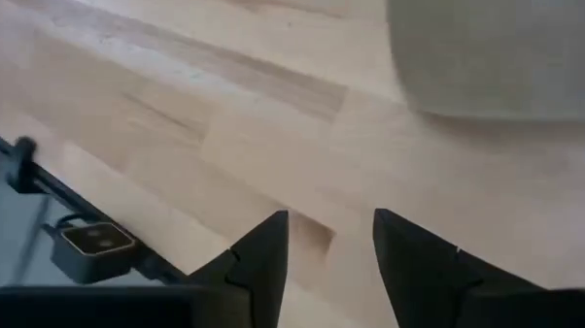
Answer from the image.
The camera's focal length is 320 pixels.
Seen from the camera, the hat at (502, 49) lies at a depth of 18 cm.
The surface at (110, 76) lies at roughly 32 cm from the camera.
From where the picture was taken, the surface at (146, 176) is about 28 cm away.
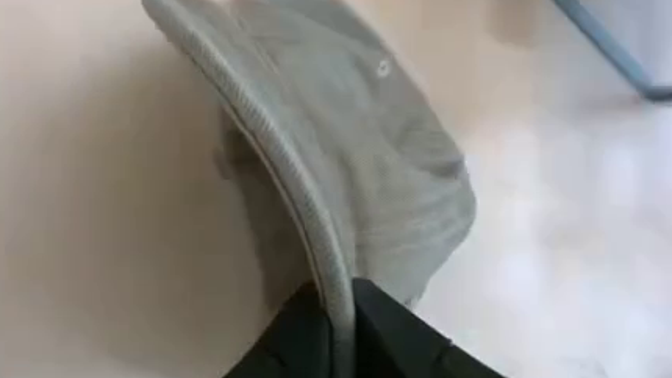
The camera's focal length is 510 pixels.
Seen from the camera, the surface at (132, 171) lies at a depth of 19 cm.
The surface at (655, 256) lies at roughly 46 cm from the camera.
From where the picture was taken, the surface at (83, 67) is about 18 cm away.
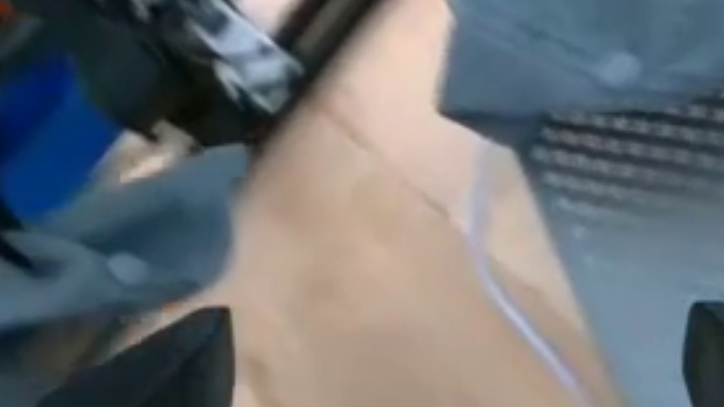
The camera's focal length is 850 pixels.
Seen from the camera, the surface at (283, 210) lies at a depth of 72 cm.
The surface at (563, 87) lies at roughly 32 cm from the camera.
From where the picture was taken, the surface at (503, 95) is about 34 cm away.
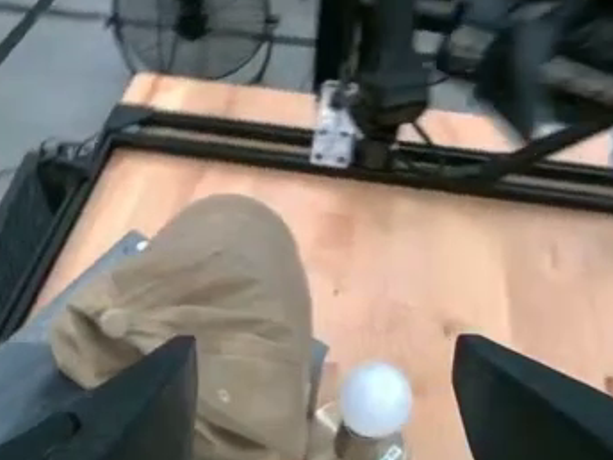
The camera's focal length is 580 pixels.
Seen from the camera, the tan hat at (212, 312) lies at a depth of 36 cm.
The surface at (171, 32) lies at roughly 210 cm from the camera.
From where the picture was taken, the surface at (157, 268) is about 37 cm away.
